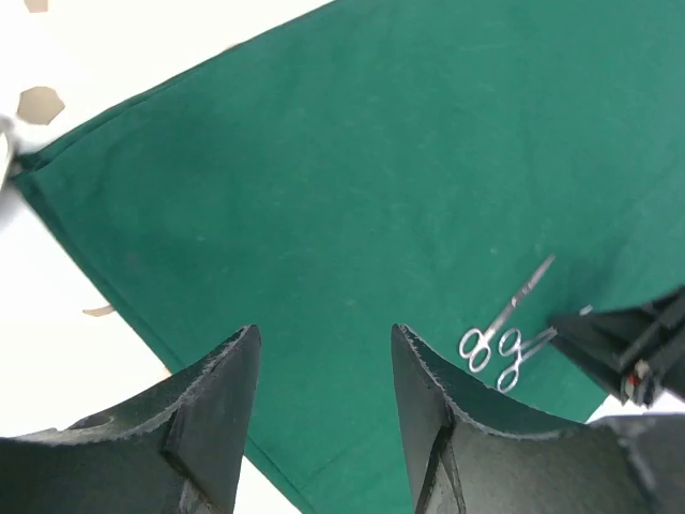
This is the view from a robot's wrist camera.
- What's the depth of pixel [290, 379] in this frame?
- about 279 mm
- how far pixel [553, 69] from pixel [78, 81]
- about 317 mm
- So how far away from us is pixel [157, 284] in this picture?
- about 214 mm
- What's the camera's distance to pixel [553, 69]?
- about 319 mm
